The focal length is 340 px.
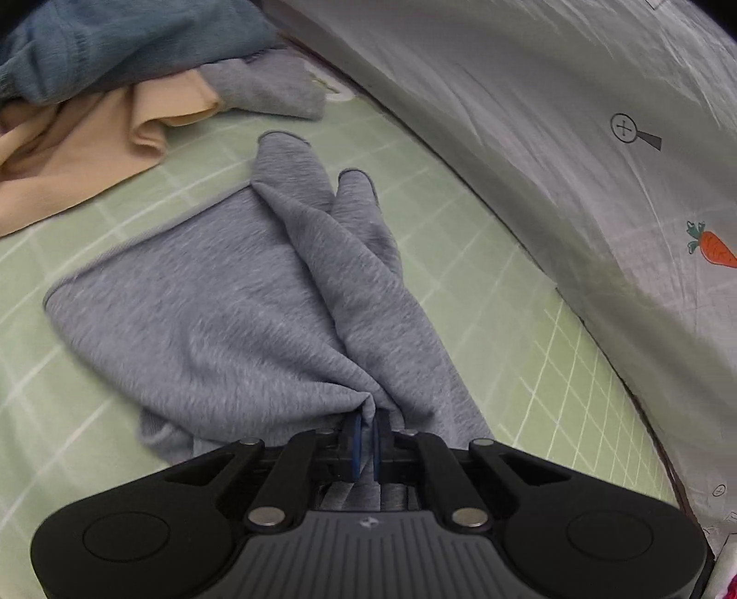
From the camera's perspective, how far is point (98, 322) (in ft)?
0.41

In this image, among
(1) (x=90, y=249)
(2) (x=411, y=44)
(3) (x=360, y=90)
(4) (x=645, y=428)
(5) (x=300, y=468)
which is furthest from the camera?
(4) (x=645, y=428)

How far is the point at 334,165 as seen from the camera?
23.5 centimetres

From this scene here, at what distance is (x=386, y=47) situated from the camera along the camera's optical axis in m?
0.25

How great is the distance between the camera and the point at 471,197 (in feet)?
1.00

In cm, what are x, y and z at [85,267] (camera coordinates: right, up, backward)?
(-14.2, 3.5, -12.9)

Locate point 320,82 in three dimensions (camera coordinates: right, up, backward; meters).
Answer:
(-0.047, 0.255, -0.276)

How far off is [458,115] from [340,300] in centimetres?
23.2

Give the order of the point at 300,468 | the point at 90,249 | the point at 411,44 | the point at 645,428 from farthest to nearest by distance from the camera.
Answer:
the point at 645,428 > the point at 411,44 > the point at 90,249 > the point at 300,468

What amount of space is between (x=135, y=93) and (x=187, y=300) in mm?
160

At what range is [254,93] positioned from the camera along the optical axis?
202 millimetres

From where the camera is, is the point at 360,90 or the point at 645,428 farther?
the point at 645,428

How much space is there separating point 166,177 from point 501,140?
0.27 metres

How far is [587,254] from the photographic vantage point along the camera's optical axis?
27.3cm

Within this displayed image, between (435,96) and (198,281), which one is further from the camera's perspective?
(435,96)

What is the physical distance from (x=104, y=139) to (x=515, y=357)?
330 mm

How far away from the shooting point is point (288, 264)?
0.17 metres

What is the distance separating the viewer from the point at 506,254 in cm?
29.4

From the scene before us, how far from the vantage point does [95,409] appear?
0.381ft

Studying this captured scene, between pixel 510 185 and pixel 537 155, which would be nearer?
pixel 537 155

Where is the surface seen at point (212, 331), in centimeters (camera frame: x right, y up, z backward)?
(-6.5, 0.2, -13.6)

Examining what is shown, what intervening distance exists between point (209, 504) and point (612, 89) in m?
0.36

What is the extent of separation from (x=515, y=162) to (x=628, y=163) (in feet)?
0.36
